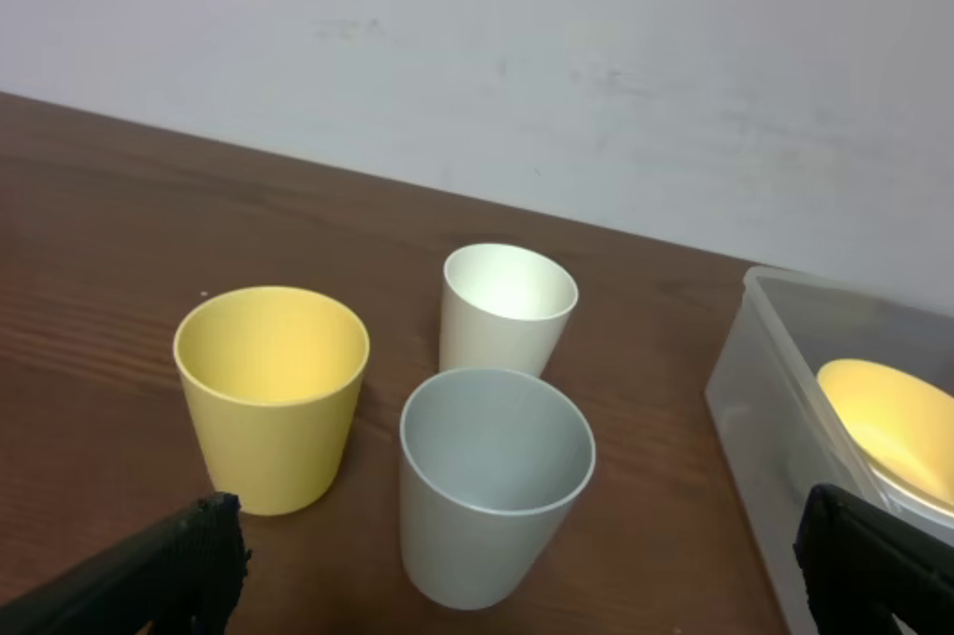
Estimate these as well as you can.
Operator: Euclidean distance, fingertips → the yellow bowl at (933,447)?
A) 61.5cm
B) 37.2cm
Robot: B)
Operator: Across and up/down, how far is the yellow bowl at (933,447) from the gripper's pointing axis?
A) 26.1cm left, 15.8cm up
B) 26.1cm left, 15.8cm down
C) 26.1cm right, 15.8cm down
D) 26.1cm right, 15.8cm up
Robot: C)
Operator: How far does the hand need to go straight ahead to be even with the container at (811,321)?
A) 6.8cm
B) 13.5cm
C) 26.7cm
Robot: C)
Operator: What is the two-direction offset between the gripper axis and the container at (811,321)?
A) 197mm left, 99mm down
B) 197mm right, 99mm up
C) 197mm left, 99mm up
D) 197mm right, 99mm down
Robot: D)
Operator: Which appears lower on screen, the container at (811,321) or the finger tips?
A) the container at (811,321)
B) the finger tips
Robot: B)
